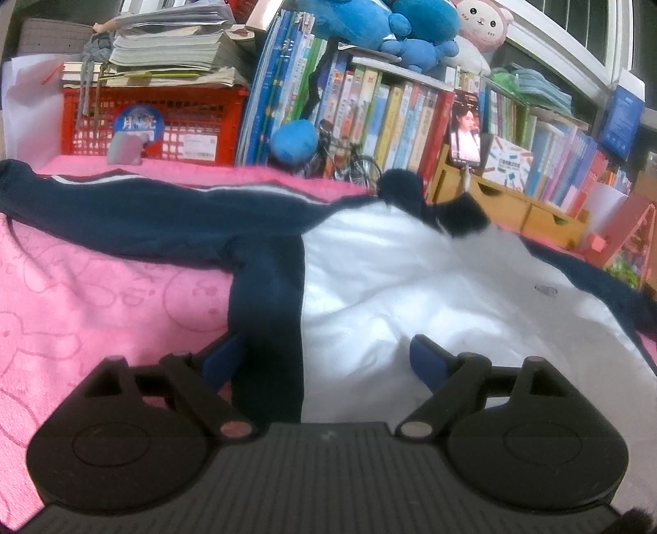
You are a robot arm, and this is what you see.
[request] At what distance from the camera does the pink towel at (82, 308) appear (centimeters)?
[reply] 13.9 centimeters from the camera.
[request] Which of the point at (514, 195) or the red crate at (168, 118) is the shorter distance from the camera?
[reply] Closer: the red crate at (168, 118)
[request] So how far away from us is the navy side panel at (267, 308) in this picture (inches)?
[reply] Approximately 6.4 inches.
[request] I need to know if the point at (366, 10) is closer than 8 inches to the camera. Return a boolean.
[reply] False
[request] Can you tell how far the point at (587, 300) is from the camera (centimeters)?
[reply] 29.0 centimeters, roughly.
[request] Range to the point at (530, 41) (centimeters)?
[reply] The point at (530, 41) sits about 51.6 centimeters away.
